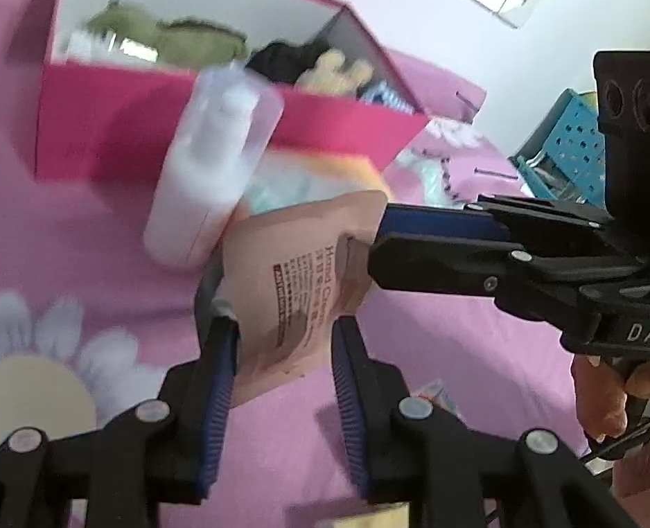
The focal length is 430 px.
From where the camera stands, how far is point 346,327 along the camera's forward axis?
0.111 m

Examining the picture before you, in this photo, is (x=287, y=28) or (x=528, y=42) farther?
(x=528, y=42)

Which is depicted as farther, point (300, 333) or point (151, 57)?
point (151, 57)

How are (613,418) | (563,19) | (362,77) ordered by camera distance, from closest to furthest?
(613,418) → (362,77) → (563,19)

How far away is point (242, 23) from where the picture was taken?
35.8 cm

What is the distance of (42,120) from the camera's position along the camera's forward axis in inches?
7.14

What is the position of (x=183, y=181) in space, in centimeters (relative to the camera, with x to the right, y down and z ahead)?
(-6.8, -3.9, 19.3)

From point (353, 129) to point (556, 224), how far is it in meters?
0.174

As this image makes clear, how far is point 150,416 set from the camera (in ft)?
0.243

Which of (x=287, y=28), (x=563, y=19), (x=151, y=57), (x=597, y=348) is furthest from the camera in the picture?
(x=563, y=19)

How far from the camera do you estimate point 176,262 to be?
234 mm

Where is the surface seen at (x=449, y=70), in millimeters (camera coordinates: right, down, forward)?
(205, -303, 611)

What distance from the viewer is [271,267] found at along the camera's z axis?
110 millimetres

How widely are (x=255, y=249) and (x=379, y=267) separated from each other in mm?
41

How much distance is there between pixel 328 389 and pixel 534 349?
0.802ft

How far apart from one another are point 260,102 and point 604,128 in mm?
165

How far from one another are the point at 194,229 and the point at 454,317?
0.227 meters

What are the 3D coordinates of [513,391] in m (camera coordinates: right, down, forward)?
(0.161, 0.110, 0.327)

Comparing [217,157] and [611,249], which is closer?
[611,249]

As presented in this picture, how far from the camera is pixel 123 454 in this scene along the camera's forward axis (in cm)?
6.3

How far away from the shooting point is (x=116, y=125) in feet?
0.686

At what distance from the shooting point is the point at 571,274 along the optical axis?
0.111m

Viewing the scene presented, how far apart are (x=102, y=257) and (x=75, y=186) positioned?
0.057 m
